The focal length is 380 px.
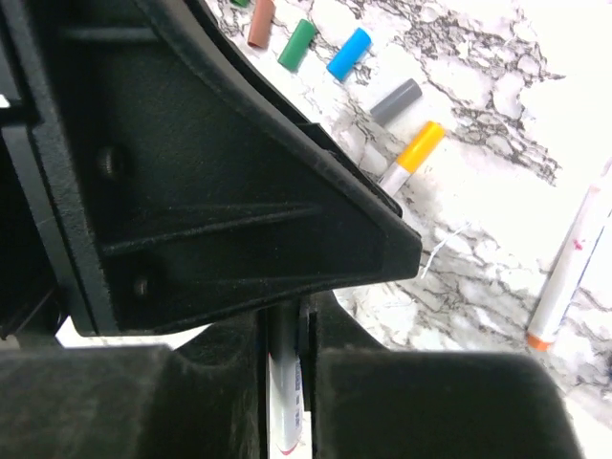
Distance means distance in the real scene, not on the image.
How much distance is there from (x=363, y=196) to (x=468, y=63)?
16.8cm

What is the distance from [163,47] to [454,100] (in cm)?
19.0

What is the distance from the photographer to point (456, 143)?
21.7 cm

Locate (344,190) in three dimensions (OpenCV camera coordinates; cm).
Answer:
(0.9, -1.0, 8.9)

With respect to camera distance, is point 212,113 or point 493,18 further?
point 493,18

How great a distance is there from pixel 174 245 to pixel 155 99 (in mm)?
33

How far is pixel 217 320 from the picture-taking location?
0.090 m

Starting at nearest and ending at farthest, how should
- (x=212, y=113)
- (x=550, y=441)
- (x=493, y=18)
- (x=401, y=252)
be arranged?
(x=550, y=441)
(x=212, y=113)
(x=401, y=252)
(x=493, y=18)

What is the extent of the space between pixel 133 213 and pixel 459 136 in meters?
0.191

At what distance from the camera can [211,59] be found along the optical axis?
0.066m

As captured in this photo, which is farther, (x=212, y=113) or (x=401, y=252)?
(x=401, y=252)

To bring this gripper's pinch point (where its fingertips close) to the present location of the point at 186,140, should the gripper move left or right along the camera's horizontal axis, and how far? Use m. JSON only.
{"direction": "left", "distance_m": 0.018}

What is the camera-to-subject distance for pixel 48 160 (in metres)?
0.063

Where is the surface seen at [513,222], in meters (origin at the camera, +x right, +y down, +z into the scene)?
(0.115, -0.005, 0.209)

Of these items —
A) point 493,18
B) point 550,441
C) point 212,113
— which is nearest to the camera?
point 550,441

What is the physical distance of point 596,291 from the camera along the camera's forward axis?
0.196m

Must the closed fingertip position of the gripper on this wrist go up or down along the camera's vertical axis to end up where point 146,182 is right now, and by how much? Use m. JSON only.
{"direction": "up", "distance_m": 0.029}

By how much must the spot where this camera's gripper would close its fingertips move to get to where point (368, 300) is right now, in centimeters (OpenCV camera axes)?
(4.6, 2.6, 9.3)

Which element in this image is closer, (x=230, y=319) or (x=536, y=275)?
(x=230, y=319)

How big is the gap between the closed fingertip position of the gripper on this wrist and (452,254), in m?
0.117

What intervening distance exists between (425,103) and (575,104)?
0.076 metres

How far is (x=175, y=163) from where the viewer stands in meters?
0.079

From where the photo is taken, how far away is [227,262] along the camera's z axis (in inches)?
3.63

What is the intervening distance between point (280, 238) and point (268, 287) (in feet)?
0.043

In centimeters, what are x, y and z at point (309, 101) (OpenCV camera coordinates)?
(0.1, -8.5, 24.8)

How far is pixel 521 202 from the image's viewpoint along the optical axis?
207 mm

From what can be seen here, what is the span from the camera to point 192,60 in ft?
0.209
